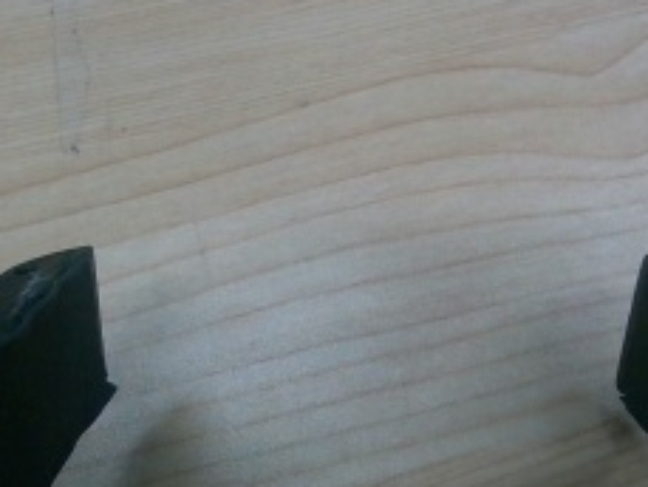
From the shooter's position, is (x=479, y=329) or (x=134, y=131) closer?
(x=479, y=329)

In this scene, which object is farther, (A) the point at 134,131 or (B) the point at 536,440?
(A) the point at 134,131

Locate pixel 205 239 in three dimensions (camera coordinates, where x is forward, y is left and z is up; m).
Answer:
(0.125, 0.024, 0.001)

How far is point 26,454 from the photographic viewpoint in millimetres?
71

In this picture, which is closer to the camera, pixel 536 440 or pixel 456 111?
pixel 536 440

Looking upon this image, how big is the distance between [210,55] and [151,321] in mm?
72

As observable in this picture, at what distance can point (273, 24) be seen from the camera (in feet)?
0.52

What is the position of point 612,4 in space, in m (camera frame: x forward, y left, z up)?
(0.153, -0.070, 0.058)

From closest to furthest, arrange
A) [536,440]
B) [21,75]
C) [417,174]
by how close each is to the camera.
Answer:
[536,440], [417,174], [21,75]

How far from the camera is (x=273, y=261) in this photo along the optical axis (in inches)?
4.76

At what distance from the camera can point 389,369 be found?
0.11 meters

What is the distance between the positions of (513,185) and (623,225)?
22 mm

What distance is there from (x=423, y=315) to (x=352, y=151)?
41 millimetres

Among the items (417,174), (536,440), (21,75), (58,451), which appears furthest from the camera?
(21,75)

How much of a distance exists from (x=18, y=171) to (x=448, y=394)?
0.347ft

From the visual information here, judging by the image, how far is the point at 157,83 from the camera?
0.15 metres

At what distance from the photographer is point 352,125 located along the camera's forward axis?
138 mm

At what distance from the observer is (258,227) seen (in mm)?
125

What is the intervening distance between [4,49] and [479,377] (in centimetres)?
14.5

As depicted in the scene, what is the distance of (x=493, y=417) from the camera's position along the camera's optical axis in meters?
0.10

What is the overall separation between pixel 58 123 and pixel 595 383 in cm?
12.8

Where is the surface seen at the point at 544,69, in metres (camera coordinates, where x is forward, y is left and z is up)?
(0.143, -0.050, 0.040)

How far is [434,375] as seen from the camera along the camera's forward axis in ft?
0.35
